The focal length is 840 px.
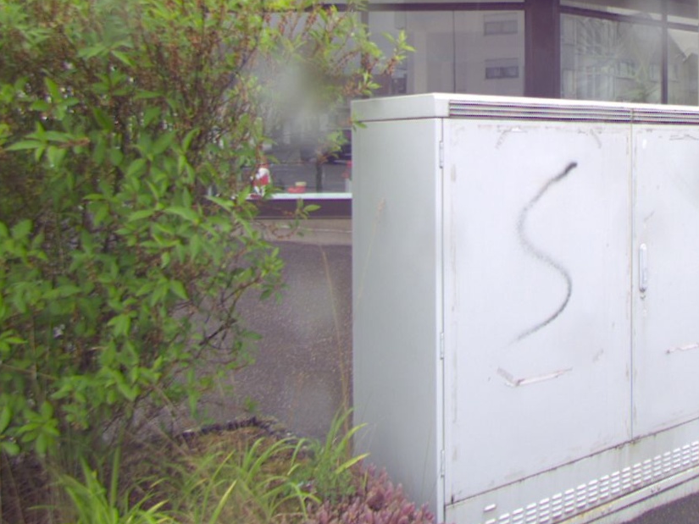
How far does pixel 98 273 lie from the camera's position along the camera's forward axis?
819cm

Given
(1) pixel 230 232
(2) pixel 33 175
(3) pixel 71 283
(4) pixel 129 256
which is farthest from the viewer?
(4) pixel 129 256

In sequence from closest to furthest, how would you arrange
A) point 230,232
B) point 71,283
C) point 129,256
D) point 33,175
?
point 33,175, point 230,232, point 71,283, point 129,256

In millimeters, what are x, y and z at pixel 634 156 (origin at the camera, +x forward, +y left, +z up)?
(2973, -1049, 369)

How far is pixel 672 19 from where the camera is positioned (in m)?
13.5

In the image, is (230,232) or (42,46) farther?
(230,232)

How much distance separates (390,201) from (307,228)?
0.32m

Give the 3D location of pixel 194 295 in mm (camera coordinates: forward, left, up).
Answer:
(7260, 1212, -228)

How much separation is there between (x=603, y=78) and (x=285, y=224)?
357 inches

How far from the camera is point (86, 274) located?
809 cm

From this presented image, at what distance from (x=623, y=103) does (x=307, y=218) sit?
122 cm

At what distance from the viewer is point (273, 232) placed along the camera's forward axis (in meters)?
2.72

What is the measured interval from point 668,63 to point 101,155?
13.3 meters

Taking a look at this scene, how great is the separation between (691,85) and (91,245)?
10129mm

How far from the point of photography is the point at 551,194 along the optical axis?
2.75 metres

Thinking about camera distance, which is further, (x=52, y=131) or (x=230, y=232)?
(x=230, y=232)

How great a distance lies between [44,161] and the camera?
73.6 inches

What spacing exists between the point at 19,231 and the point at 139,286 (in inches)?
213

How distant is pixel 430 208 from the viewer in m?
2.61

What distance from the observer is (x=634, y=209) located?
2979mm

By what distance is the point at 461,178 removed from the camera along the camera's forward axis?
258 centimetres

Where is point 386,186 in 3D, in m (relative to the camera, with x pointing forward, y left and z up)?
(2.79, -0.13, 0.24)

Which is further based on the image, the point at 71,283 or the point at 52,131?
the point at 71,283
